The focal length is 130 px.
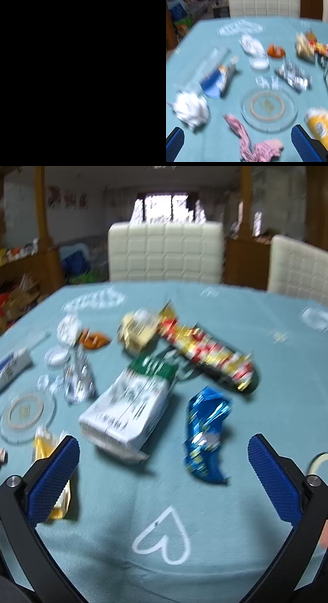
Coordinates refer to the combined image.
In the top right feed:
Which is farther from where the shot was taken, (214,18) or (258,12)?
(214,18)

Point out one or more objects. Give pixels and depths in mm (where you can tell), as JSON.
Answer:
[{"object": "pink wrapper", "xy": [258, 156], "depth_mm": 134}, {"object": "glass dish", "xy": [269, 108]}, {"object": "white tissue wad", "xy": [192, 109], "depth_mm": 168}, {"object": "yellow packet", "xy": [327, 132], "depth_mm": 146}]

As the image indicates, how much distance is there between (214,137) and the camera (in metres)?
0.168

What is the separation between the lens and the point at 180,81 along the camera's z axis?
0.851 feet

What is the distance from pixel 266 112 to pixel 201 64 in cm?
19.3

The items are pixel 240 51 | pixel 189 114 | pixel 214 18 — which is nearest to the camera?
pixel 189 114

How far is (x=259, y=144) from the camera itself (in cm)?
14.8

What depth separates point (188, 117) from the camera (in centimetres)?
16.4

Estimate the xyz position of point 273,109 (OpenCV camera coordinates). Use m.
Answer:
(0.042, 0.044, 0.204)

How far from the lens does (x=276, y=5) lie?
0.650 meters

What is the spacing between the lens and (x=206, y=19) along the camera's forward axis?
10.788 feet

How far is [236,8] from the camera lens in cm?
64.8

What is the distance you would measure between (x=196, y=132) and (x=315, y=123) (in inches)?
6.68

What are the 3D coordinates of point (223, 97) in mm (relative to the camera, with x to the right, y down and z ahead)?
(-39, 28, 225)

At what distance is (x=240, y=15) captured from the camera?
673mm

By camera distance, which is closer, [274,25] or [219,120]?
[219,120]

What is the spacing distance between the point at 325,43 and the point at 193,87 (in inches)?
16.66

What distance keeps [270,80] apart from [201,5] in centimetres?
423.4
